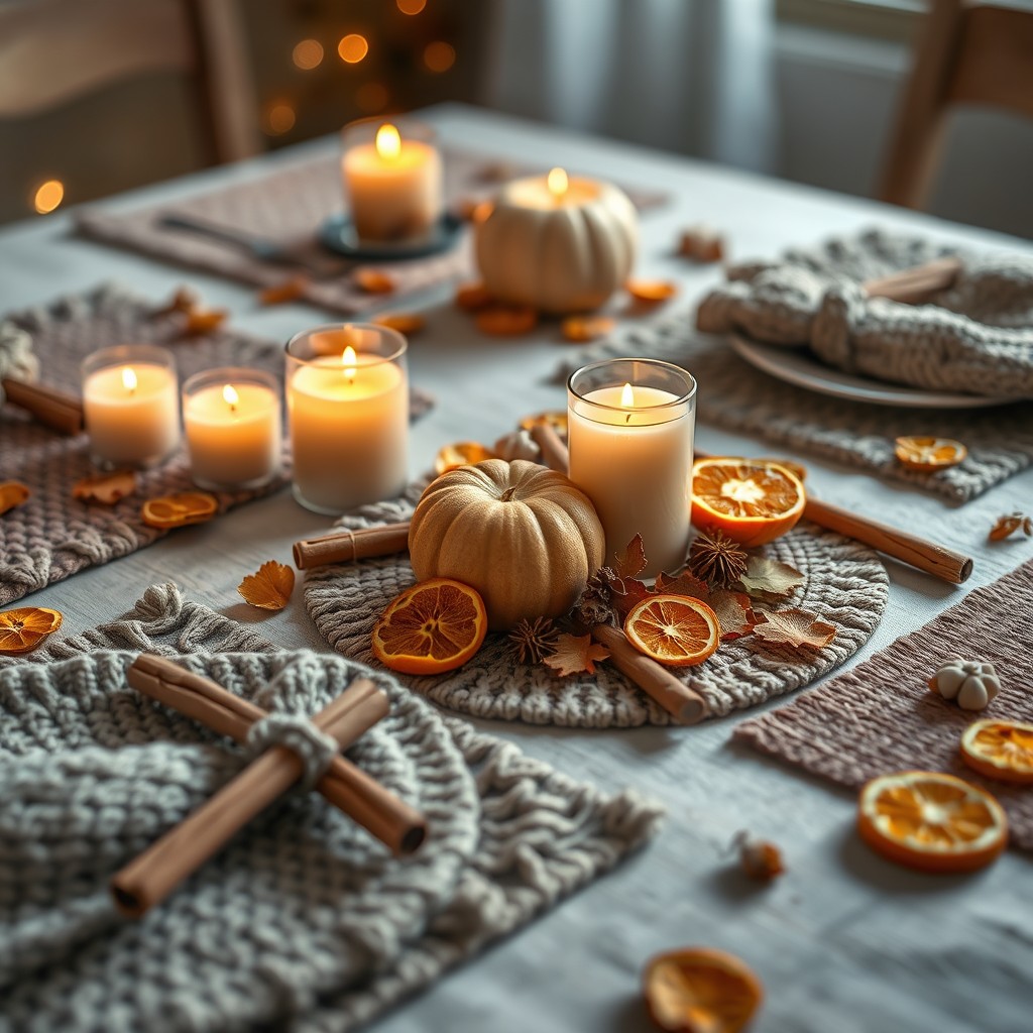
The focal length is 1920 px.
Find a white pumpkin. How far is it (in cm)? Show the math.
Pixel: (558, 245)
Edges: (477, 257), (637, 230)
Size in pixels = sqrt((637 - 477)^2 + (257 - 230)^2) = 162 px
Real size: about 11.1 cm
Distance = focal length * real size / size in pixels = 1920 * 11.1 / 162 = 131.6 cm
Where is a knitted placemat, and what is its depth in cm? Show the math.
Pixel: (300, 225)
Edges: (85, 233), (663, 201)
Size in pixels = sqrt((663 - 85)^2 + (233 - 201)^2) = 579 px
Real size: about 45.8 cm
Distance = focal length * real size / size in pixels = 1920 * 45.8 / 579 = 151.9 cm
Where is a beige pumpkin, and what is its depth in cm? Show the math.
Pixel: (508, 537)
Edges: (416, 512), (601, 564)
Size in pixels = sqrt((601 - 416)^2 + (564 - 512)^2) = 192 px
Real size: about 9.7 cm
Distance = focal length * real size / size in pixels = 1920 * 9.7 / 192 = 97.0 cm
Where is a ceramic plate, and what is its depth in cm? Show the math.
Pixel: (850, 383)
Edges: (728, 340), (1020, 399)
Size in pixels = sqrt((1020 - 728)^2 + (399 - 340)^2) = 298 px
Real size: about 18.5 cm
Distance = focal length * real size / size in pixels = 1920 * 18.5 / 298 = 119.2 cm
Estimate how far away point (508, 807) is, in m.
0.872
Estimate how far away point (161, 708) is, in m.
0.919
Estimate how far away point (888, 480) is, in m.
1.130
